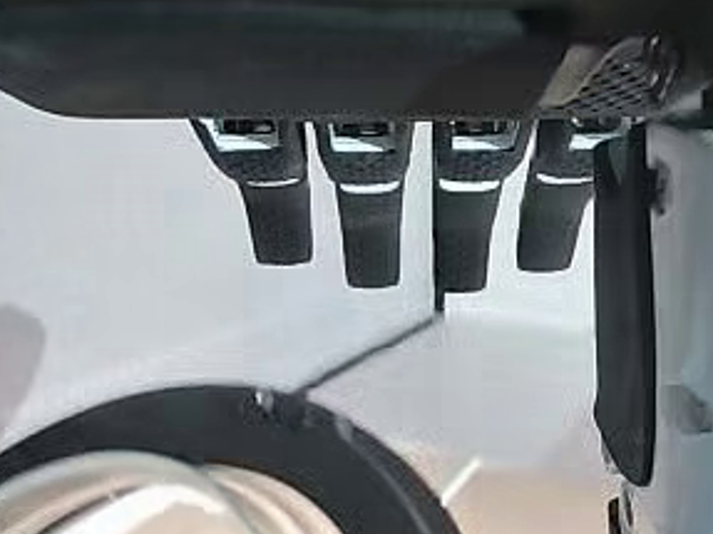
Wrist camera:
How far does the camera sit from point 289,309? roughly 125.2 cm
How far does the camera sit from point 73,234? roughly 88.6 cm
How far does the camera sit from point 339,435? roughly 49.8 cm
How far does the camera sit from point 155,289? roughly 100.1 cm
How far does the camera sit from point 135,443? roughly 53.7 cm
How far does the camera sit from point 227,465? roughly 50.4 cm
